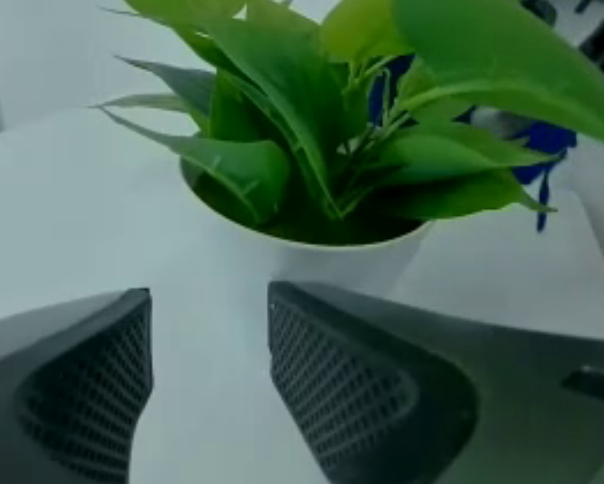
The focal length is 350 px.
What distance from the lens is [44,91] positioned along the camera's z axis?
0.66 meters

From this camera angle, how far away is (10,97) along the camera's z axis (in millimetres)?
770

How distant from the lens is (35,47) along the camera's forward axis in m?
0.59

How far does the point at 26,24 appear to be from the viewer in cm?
56.1
